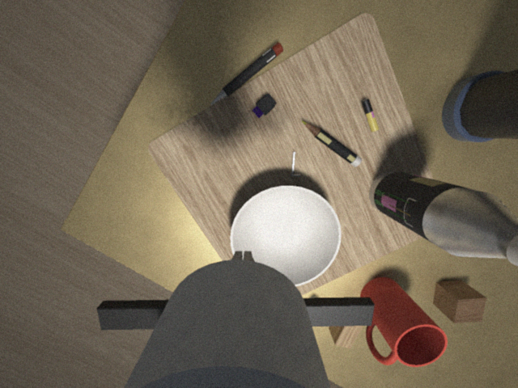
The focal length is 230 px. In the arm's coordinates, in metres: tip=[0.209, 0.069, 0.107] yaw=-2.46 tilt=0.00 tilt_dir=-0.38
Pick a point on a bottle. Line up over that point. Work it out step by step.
Bottle: at (448, 215)
Going straight down, the gripper lands at: (248, 201)
Error right in the image ≈ 0.186 m
Error up in the image ≈ 0.012 m (measured in the arm's xy plane; from this camera angle, the point appears below the landing spot)
Image right, in the arm's axes = (cos(yaw), sin(yaw)) = (cos(-2.46), sin(-2.46)) = (-0.777, -0.630)
Image up, in the arm's axes = (-sin(yaw), cos(yaw)) = (0.630, -0.777)
Move = error right · image right + error up · image up = 0.186 · (-0.777, -0.630) + 0.012 · (0.630, -0.777) = (-0.137, -0.127) m
Target = tip + move = (0.209, 0.069) + (-0.137, -0.127) = (0.072, -0.058) m
Distance to move = √((-0.137)² + (-0.127)²) = 0.187 m
Lined up to begin with (within 0.02 m)? 0.187 ≥ 0.02, so no
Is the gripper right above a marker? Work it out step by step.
Marker: at (333, 145)
Going straight down, the gripper lands at: (248, 201)
Error right in the image ≈ 0.118 m
Error up in the image ≈ 0.071 m
Image right, in the arm's axes = (cos(yaw), sin(yaw)) = (cos(-2.46), sin(-2.46)) = (-0.777, -0.630)
Image up, in the arm's axes = (-sin(yaw), cos(yaw)) = (0.630, -0.777)
Move = error right · image right + error up · image up = 0.118 · (-0.777, -0.630) + 0.071 · (0.630, -0.777) = (-0.047, -0.130) m
Target = tip + move = (0.209, 0.069) + (-0.047, -0.130) = (0.162, -0.061) m
Distance to move = √((-0.047)² + (-0.130)²) = 0.138 m
Lined up (within 0.02 m)? 0.138 ≥ 0.02, so no
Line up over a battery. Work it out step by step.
Battery: at (370, 115)
Going straight down, the gripper lands at: (248, 201)
Error right in the image ≈ 0.166 m
Error up in the image ≈ 0.110 m
Image right, in the arm's axes = (cos(yaw), sin(yaw)) = (cos(-2.46), sin(-2.46)) = (-0.777, -0.630)
Image up, in the arm's axes = (-sin(yaw), cos(yaw)) = (0.630, -0.777)
Move = error right · image right + error up · image up = 0.166 · (-0.777, -0.630) + 0.110 · (0.630, -0.777) = (-0.060, -0.190) m
Target = tip + move = (0.209, 0.069) + (-0.060, -0.190) = (0.149, -0.121) m
Distance to move = √((-0.060)² + (-0.190)²) = 0.199 m
Lined up to begin with (within 0.02 m)? 0.199 ≥ 0.02, so no
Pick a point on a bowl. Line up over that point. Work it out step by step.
Bowl: at (288, 232)
Going straight down, the gripper lands at: (248, 201)
Error right in the image ≈ 0.061 m
Error up in the image ≈ -0.063 m
Image right, in the arm's axes = (cos(yaw), sin(yaw)) = (cos(-2.46), sin(-2.46)) = (-0.777, -0.630)
Image up, in the arm's axes = (-sin(yaw), cos(yaw)) = (0.630, -0.777)
Move = error right · image right + error up · image up = 0.061 · (-0.777, -0.630) + (-0.063) · (0.630, -0.777) = (-0.087, 0.011) m
Target = tip + move = (0.209, 0.069) + (-0.087, 0.011) = (0.122, 0.080) m
Distance to move = √((-0.087)² + 0.011²) = 0.088 m
Lined up to begin with (within 0.02 m)? 0.088 ≥ 0.02, so no
